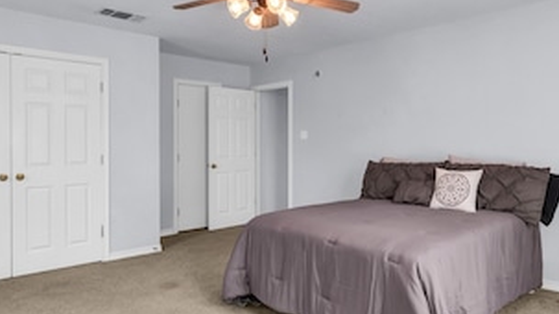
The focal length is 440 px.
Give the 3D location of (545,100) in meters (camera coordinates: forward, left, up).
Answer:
(3.39, -2.15, 0.46)

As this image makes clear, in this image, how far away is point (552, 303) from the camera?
10.1 ft

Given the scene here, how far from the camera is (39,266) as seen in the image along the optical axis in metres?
4.18

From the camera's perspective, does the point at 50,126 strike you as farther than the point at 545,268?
Yes

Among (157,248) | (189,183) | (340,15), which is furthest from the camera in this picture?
(189,183)

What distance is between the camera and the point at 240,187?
20.7ft

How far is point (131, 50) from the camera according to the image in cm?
459

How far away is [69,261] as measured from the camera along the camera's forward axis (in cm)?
433

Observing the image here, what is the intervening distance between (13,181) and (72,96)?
2.98ft

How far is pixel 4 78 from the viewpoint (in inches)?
156

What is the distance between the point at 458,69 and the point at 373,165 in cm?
120

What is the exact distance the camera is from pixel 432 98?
13.8ft

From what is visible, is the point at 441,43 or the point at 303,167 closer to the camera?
the point at 441,43

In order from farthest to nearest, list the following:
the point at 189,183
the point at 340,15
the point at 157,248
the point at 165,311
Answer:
the point at 189,183 → the point at 157,248 → the point at 340,15 → the point at 165,311

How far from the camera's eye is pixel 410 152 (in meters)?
4.38

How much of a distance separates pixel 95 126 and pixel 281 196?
287 cm

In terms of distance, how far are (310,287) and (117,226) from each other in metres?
2.67

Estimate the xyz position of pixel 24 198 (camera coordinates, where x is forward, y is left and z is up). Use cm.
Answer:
(411, 225, -37)

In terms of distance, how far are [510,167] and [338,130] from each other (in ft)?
6.99

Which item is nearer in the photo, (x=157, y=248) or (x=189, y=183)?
(x=157, y=248)

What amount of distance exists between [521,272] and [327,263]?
1.50m

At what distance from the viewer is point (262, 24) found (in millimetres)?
2762

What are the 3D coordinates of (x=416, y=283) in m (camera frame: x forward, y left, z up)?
(2.14, -0.68, -0.62)
